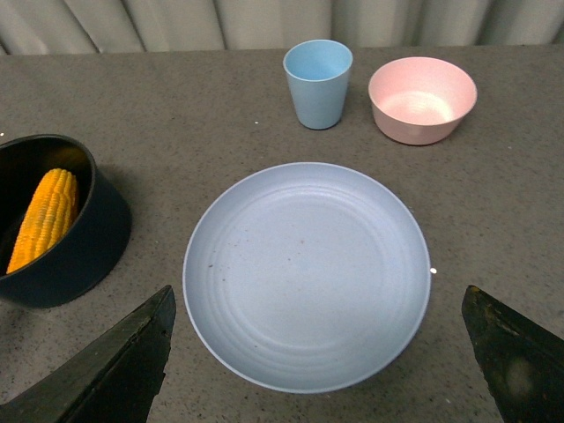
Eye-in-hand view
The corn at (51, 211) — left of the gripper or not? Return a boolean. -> True
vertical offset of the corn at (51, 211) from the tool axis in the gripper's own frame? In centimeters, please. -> down 10.8
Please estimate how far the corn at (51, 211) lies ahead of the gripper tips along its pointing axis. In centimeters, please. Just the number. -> 23.8
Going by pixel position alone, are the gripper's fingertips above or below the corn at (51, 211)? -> Below
